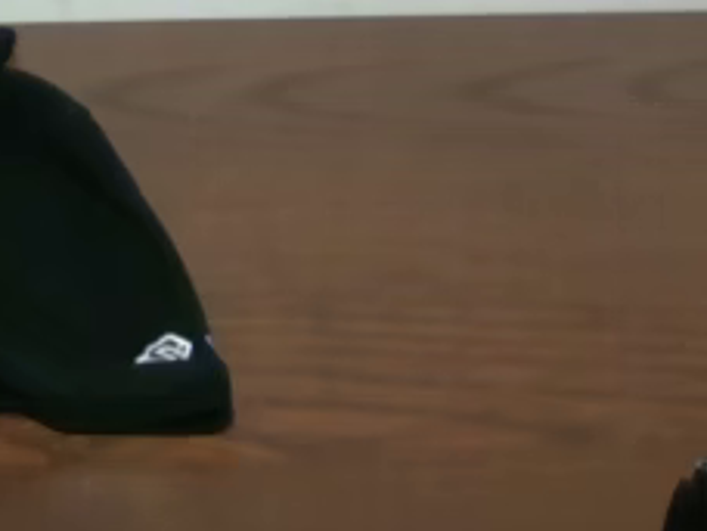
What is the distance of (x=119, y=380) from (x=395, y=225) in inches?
6.13

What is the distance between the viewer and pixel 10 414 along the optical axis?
33.2 cm

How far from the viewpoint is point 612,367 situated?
15.05 inches

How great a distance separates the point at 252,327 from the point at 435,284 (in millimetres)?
78

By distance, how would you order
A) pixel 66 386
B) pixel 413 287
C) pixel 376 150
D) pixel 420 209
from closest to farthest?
pixel 66 386 → pixel 413 287 → pixel 420 209 → pixel 376 150

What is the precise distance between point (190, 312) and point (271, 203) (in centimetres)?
9.5

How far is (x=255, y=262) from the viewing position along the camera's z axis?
41.4cm

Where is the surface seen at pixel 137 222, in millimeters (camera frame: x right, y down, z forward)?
(-88, -18, 405)

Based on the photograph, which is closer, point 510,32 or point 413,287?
point 413,287

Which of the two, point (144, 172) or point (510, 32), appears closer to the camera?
point (144, 172)

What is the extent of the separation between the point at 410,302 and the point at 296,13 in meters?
0.278

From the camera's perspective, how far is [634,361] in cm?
38.7

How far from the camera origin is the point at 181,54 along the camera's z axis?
0.568 metres

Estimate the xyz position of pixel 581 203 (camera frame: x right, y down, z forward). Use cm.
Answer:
(9.9, -2.9, 47.0)

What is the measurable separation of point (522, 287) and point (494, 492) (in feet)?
0.356

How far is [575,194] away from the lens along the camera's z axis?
0.477m

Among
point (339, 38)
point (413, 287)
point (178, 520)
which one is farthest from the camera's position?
point (339, 38)

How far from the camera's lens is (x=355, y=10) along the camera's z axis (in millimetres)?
622

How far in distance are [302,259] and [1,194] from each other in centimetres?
13.2

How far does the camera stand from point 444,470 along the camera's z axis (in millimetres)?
335

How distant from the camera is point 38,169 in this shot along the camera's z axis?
1.430ft

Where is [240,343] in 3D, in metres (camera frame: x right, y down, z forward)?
(-0.043, 0.028, 0.374)

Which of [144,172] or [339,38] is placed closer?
[144,172]
